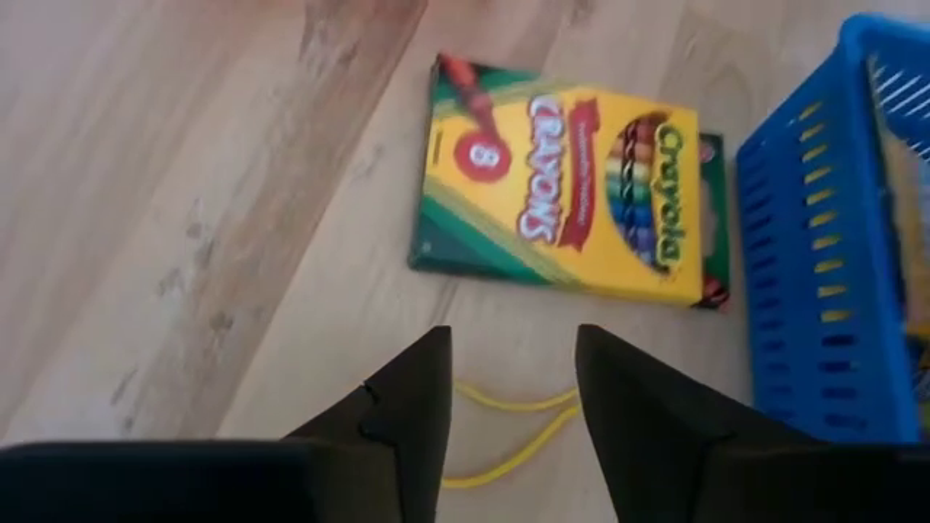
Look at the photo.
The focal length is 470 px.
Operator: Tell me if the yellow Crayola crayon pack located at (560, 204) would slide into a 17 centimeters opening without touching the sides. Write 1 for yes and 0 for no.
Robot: 1
